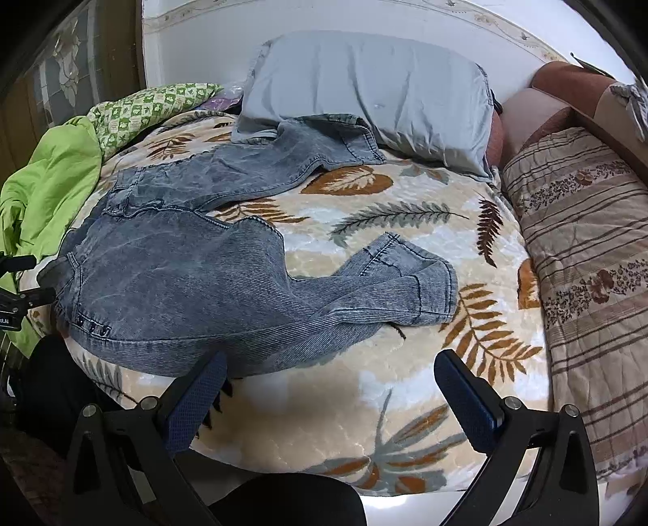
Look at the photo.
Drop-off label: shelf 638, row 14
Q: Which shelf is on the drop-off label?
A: Shelf 638
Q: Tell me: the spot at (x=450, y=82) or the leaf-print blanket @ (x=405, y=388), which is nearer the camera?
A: The leaf-print blanket @ (x=405, y=388) is closer to the camera.
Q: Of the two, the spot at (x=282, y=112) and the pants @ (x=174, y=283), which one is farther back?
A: The spot at (x=282, y=112) lies farther out.
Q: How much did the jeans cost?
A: Can't tell from the photo
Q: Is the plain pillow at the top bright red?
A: No, it's grey-blue
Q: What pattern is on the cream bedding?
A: Leaves
